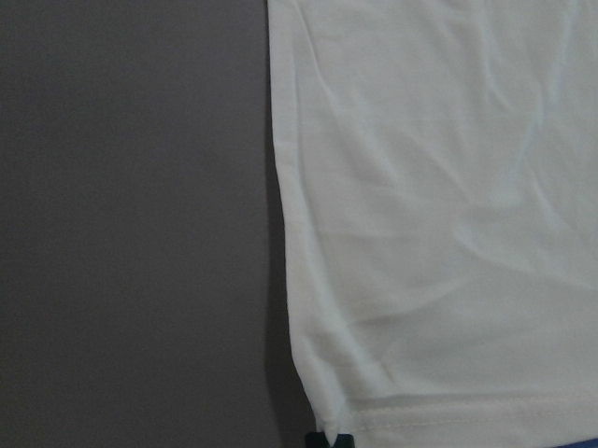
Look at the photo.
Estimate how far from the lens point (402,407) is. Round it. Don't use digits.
Seventeen centimetres.
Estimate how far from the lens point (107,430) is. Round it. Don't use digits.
Sixteen centimetres.
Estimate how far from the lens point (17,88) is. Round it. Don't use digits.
Sixteen centimetres.
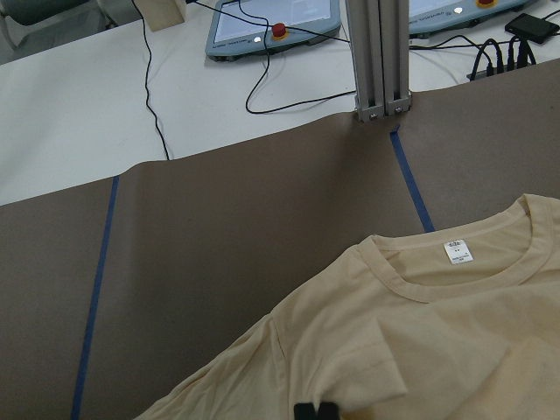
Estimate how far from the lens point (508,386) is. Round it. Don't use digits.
Thirty-three centimetres.
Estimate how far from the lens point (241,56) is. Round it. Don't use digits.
Eighty-eight centimetres.
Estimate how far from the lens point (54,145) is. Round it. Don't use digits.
Eighty-seven centimetres.
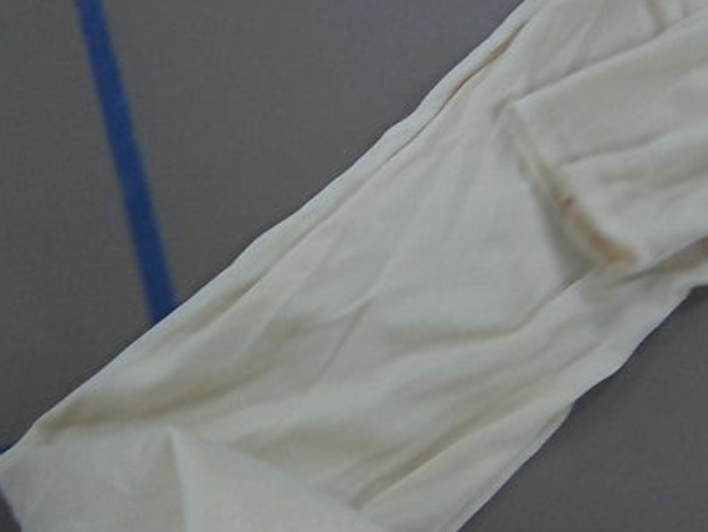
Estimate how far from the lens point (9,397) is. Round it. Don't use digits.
Thirty centimetres.
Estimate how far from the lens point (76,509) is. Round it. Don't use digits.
Twenty-five centimetres.
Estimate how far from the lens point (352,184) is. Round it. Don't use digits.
Thirty-two centimetres.
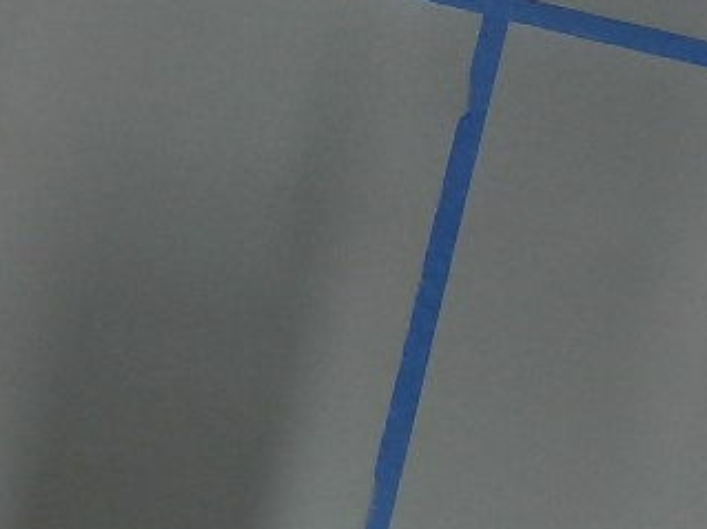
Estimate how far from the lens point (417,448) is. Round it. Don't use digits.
Thirty-eight centimetres.
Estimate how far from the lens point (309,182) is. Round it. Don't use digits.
Thirty-eight centimetres.
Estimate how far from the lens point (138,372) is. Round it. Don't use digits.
Thirty-eight centimetres.
